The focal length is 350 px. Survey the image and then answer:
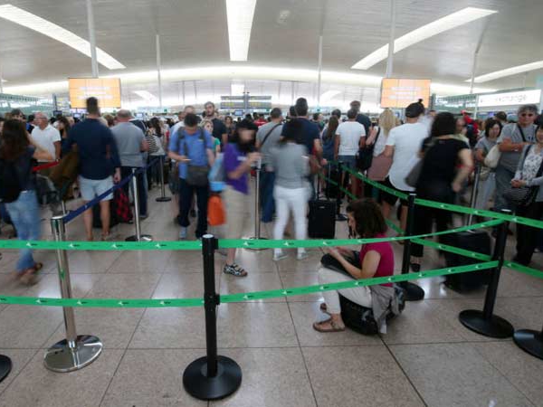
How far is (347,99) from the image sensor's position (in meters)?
52.5

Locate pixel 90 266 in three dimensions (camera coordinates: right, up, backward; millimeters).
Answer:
(-2312, -805, -4297)

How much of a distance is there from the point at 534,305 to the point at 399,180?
1911mm

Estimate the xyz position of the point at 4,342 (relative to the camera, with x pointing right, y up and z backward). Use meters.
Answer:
(-2.20, -1.15, -2.70)

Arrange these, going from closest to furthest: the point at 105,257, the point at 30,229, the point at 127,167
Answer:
the point at 30,229
the point at 105,257
the point at 127,167

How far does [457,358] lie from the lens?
9.20ft

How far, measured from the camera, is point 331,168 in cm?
796

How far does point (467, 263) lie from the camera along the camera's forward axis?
3.78 m

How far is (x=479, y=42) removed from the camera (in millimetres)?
20595

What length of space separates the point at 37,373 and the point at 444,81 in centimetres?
4168

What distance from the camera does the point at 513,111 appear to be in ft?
61.9

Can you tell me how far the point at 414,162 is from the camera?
4674 mm

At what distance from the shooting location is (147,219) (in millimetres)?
6492

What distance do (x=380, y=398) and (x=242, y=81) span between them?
1701 inches

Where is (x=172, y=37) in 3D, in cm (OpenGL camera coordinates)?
(-572, 952, -1974)

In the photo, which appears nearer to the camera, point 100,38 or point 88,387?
point 88,387

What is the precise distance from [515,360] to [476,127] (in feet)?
27.0

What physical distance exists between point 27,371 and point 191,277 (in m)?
1.89

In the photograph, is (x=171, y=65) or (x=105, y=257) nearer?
(x=105, y=257)

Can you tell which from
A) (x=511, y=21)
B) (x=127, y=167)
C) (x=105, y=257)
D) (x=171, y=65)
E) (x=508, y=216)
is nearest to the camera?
(x=508, y=216)

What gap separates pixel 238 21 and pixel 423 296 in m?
17.8

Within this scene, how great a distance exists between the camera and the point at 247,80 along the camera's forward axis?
1679 inches

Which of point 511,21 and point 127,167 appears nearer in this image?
point 127,167
